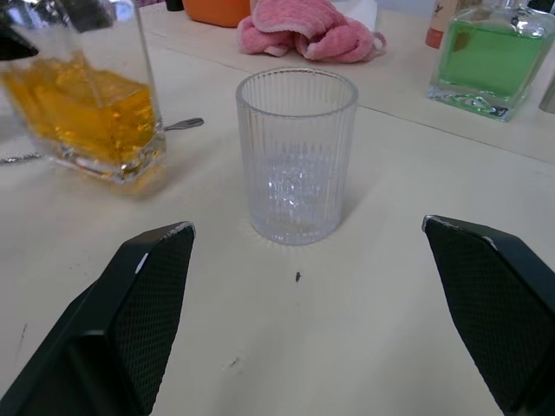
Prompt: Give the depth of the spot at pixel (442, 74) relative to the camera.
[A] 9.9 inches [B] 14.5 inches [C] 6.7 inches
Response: B

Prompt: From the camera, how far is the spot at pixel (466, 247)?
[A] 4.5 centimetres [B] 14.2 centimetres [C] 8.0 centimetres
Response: C

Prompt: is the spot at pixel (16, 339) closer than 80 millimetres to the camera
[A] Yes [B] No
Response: B

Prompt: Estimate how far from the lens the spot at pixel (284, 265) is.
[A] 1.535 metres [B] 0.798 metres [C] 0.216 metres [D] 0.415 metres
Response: C

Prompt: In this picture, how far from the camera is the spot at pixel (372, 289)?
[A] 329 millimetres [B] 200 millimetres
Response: B

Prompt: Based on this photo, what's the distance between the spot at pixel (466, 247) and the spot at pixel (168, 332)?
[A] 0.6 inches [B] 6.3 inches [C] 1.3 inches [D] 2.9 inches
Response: D

